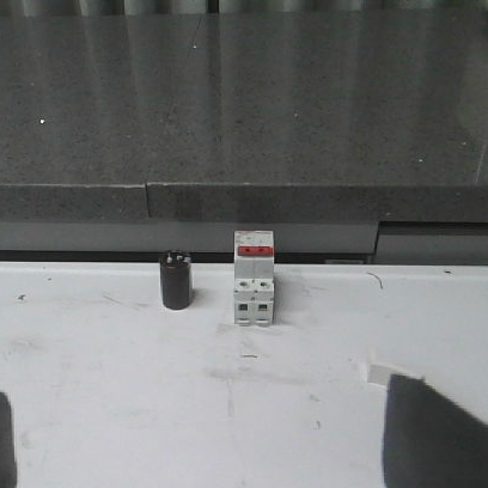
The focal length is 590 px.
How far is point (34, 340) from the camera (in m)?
0.542
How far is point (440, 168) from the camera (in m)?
0.564
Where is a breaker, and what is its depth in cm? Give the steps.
Pixel: (252, 251)
Edges: (254, 231), (254, 323)
Apparent span = 323 − 231 = 92 px
True span ≈ 8.5 cm
Distance = focal length × true span ÷ apparent span = 590 × 8.5 ÷ 92 = 54.5 cm
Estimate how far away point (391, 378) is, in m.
0.116
